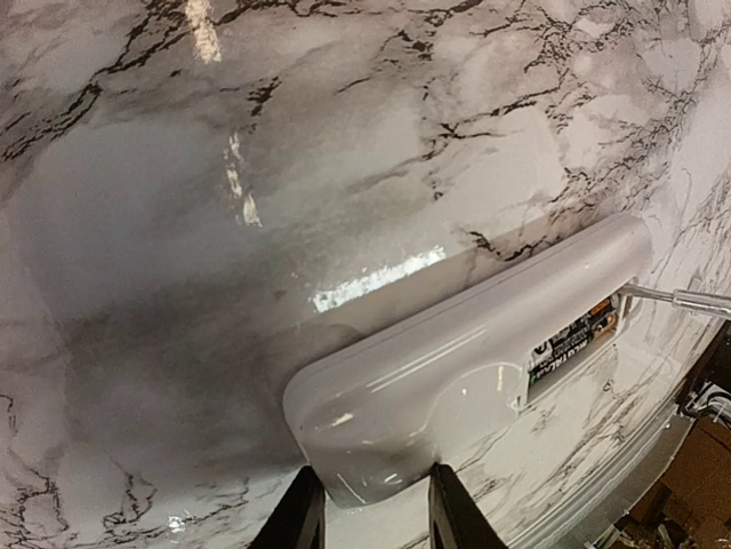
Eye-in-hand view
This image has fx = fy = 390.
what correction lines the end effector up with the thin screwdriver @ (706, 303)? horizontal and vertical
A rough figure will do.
You'd go 10 cm right and 4 cm up.

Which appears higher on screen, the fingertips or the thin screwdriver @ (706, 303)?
The thin screwdriver @ (706, 303) is higher in the image.

